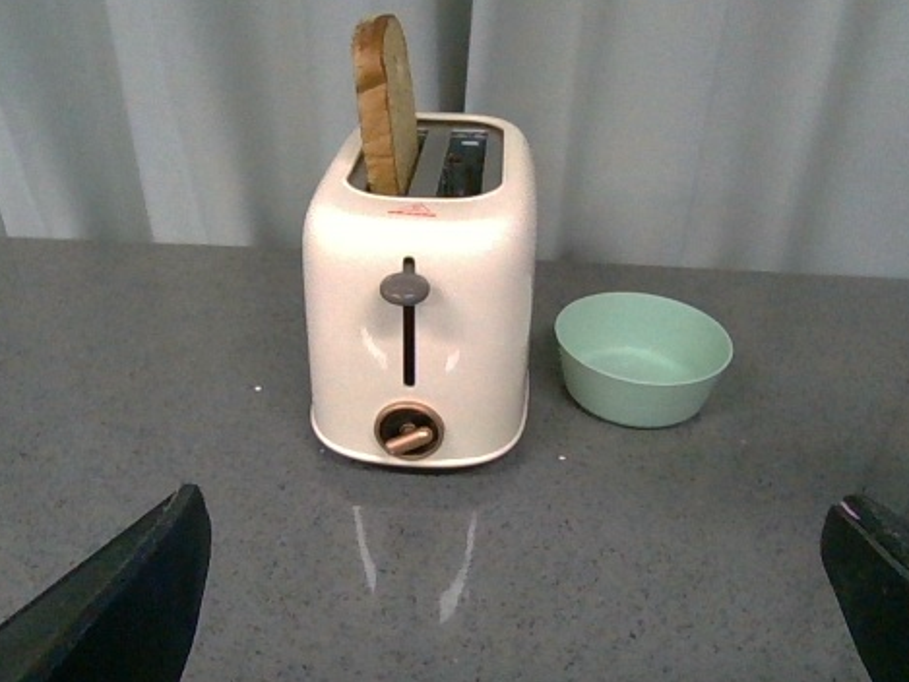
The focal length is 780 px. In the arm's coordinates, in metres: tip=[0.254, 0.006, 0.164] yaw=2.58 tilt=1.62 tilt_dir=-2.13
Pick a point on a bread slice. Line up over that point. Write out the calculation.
Bread slice: at (378, 45)
Where the gripper would land: below the image
Gap right in the image ≈ -0.042 m
Gap up in the image ≈ 0.365 m
Image right, in the arm's axes = (cos(yaw), sin(yaw)) = (cos(2.58), sin(2.58)) = (-0.846, 0.533)
Image up, in the arm's axes = (-sin(yaw), cos(yaw)) = (-0.533, -0.846)
Move = gap right · image right + gap up · image up = -0.042 · (-0.846, 0.533) + 0.365 · (-0.533, -0.846) = (-0.159, -0.331) m
Target = tip + move = (0.254, 0.006) + (-0.159, -0.331) = (0.095, -0.325) m
Distance to move = √((-0.159)² + (-0.331)²) = 0.367 m
Already lined up (within 0.02 m)? 0.367 ≥ 0.02, so no
